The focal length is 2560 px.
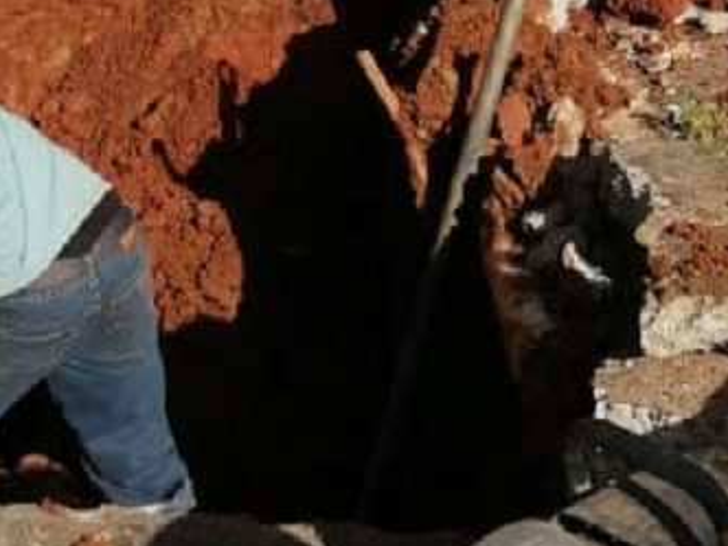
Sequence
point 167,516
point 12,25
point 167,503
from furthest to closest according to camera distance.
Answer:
point 12,25 > point 167,503 > point 167,516

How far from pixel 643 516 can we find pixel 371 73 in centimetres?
290

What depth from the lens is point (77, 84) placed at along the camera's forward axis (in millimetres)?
7985

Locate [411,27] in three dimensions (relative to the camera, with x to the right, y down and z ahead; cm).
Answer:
(13, -70, 727)

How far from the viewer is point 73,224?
603 cm

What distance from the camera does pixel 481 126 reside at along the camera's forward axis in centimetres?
645

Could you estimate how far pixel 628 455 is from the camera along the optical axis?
4.41 m

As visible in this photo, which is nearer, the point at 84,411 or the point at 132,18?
the point at 84,411

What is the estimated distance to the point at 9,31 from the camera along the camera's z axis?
7.83 metres

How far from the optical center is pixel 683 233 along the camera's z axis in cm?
565

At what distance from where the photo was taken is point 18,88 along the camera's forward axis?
7.92 meters

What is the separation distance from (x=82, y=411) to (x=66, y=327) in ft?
1.51

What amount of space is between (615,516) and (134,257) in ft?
7.10

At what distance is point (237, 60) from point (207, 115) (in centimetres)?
19

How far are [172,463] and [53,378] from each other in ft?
1.31

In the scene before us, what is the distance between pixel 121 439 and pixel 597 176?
4.62 ft

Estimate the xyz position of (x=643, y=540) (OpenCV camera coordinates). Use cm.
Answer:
(46, 44, 427)

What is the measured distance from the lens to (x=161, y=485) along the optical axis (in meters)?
6.62

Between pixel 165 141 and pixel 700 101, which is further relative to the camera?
pixel 165 141

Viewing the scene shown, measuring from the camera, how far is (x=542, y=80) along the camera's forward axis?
646cm

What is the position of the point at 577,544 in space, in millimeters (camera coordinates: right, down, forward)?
(348, 443, 4185)

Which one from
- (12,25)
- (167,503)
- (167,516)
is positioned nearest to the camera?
(167,516)

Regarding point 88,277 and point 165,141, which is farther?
point 165,141
